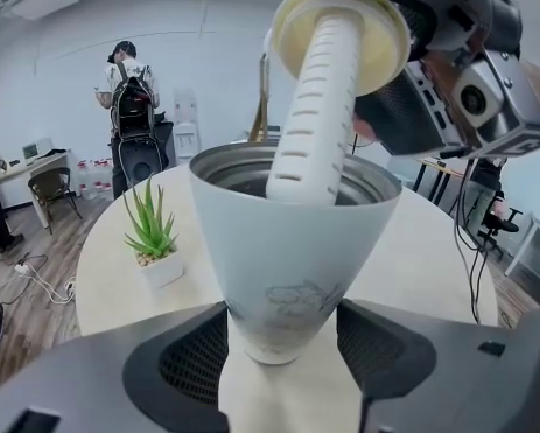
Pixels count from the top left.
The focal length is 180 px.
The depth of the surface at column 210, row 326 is 6.8 centimetres.
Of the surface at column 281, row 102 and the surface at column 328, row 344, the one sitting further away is the surface at column 281, row 102.
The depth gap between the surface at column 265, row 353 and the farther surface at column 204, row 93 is 185.3 centimetres.
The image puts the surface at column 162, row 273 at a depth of 19.0 centimetres.
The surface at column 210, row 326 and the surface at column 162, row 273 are 16.1 centimetres apart.
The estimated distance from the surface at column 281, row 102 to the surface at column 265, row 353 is 282.9 centimetres.
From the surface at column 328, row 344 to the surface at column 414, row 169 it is 285.5 centimetres.
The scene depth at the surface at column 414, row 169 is 201.4 centimetres.
